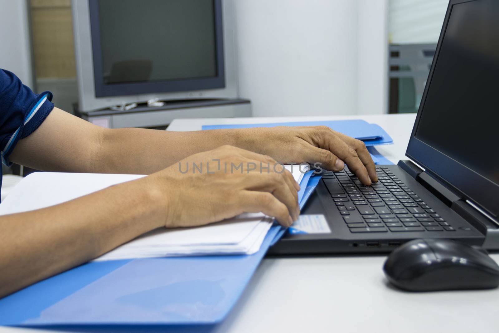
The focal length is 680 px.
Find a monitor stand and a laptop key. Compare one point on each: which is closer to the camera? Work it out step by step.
Monitor stand: at (167, 113), depth ≈ 253.7 cm
Laptop key: at (368, 229), depth ≈ 69.4 cm
Comparison: 69.4 < 253.7
Closer to the camera: laptop key
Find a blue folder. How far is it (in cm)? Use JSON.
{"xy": [339, 125], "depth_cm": 128.2}
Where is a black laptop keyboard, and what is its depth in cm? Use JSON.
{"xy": [381, 204], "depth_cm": 76.9}
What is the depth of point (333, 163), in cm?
89.1
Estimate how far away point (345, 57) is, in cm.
281.9
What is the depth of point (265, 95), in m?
2.888
